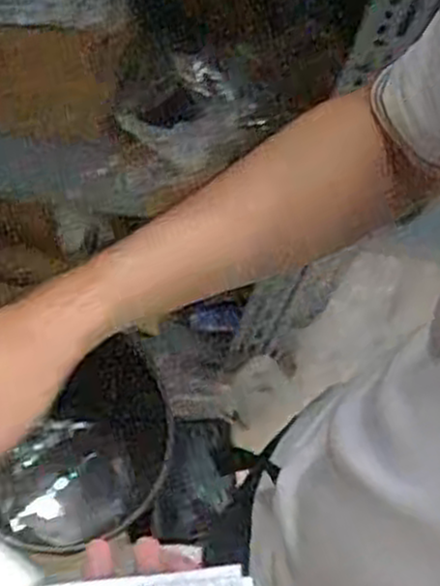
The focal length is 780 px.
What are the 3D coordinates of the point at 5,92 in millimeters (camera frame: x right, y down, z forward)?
(-281, -261, 973)

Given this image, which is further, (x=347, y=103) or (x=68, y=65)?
(x=68, y=65)

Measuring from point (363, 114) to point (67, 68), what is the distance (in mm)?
613

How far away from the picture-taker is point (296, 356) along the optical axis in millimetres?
1459

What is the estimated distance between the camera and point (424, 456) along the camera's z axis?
0.404 m

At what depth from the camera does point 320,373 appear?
1443 mm

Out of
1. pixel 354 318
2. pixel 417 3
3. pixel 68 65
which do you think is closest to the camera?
pixel 417 3

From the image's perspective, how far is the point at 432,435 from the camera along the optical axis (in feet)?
1.328

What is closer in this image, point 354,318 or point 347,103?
point 347,103

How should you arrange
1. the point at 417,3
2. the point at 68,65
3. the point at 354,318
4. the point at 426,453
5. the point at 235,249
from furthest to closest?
the point at 354,318
the point at 68,65
the point at 417,3
the point at 235,249
the point at 426,453

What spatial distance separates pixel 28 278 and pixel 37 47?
0.336 m

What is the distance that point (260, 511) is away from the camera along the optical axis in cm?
64.6

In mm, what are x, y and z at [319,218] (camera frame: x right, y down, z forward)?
(58, -45, 465)

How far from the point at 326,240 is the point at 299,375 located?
1003 millimetres

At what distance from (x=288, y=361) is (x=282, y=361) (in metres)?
0.011

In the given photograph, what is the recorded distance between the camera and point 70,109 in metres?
1.027

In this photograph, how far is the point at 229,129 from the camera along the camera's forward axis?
940mm

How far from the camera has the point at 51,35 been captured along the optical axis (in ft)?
3.052

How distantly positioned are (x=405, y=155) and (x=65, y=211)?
715mm

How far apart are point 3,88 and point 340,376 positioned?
2.543 ft

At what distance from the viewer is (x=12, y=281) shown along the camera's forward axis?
1.087 meters

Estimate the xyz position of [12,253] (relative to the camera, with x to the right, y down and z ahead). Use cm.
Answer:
(-29.0, -5.4, 107.0)
